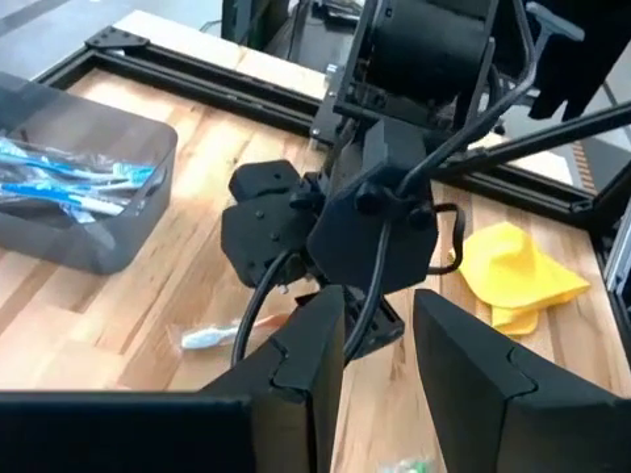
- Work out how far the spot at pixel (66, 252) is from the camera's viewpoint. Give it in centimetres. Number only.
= 37.6
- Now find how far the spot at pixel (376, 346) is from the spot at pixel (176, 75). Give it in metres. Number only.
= 0.490
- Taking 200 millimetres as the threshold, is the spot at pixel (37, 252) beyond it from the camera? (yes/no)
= yes
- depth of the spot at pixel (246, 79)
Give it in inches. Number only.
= 24.4
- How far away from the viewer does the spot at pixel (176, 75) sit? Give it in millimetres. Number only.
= 599
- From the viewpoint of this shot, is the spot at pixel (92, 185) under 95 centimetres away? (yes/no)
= yes
